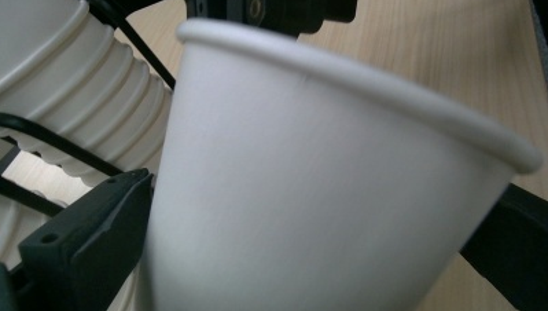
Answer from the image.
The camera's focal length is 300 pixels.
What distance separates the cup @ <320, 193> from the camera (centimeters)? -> 5.1 cm.
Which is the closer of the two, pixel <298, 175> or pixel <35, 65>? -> Pixel <298, 175>.
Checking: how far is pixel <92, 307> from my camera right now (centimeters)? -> 6.3 cm.
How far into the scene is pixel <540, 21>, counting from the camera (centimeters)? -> 20.0 cm.
